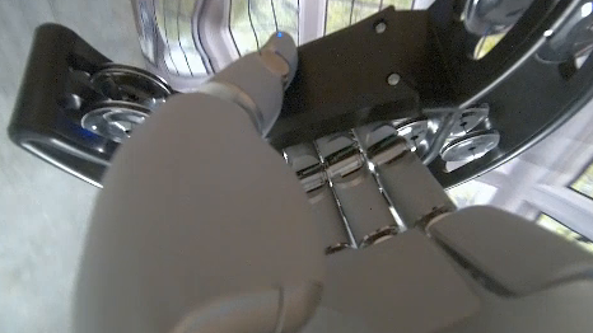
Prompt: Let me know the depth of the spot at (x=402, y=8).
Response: Around 50.0 cm.

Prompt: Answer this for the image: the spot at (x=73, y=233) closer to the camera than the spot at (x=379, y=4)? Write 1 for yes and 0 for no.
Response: 0

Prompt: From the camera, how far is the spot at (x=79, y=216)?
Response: About 92.7 cm.

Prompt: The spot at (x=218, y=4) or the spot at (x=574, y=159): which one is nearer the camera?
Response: Should be the spot at (x=574, y=159).

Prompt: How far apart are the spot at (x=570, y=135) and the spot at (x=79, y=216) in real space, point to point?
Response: Approximately 127.2 cm.

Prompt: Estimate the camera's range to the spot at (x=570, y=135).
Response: That's 47.2 cm.

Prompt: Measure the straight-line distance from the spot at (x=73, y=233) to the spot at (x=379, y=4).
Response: They're about 107.7 cm apart.

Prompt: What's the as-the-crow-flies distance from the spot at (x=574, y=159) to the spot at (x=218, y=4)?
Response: Close to 76.5 cm.

